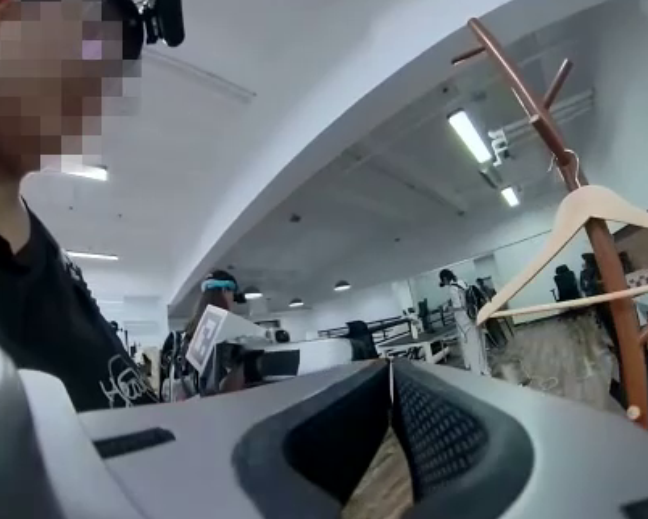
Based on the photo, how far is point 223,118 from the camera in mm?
2526

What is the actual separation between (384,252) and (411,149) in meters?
3.02

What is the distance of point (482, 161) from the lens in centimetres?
264.2

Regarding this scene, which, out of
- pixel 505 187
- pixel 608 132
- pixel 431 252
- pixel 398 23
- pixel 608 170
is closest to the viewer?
pixel 398 23

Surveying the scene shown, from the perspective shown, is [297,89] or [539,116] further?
[297,89]

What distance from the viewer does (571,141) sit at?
2.33 meters

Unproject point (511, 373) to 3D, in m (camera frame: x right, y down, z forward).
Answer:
(2.394, 1.632, 2.500)

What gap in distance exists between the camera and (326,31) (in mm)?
1378

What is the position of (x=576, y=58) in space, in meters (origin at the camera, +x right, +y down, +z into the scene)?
(2.370, -2.039, 1.080)

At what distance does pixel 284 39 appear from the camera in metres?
1.72

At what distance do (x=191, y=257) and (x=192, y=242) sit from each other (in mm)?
203

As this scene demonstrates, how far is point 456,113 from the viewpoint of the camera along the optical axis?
1.89 metres

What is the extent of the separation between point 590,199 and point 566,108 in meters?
2.90

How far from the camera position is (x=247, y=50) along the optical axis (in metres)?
1.81

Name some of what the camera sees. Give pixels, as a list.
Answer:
- pole [627,342]
- hanger [605,210]

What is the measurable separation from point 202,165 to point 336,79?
2725 mm

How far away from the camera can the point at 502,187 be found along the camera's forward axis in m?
3.44

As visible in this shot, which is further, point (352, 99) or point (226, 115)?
point (226, 115)
